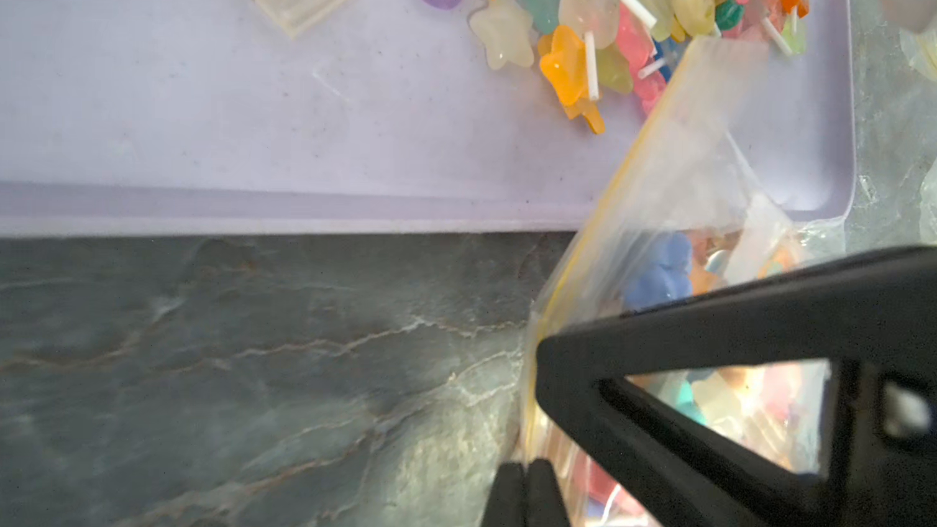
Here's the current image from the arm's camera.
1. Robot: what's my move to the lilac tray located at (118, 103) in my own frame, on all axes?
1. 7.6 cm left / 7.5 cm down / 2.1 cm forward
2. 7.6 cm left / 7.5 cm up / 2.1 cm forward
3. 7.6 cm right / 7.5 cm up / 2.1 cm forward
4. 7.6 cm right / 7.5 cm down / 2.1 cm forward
2. 7.6 cm left / 7.5 cm up / 2.1 cm forward
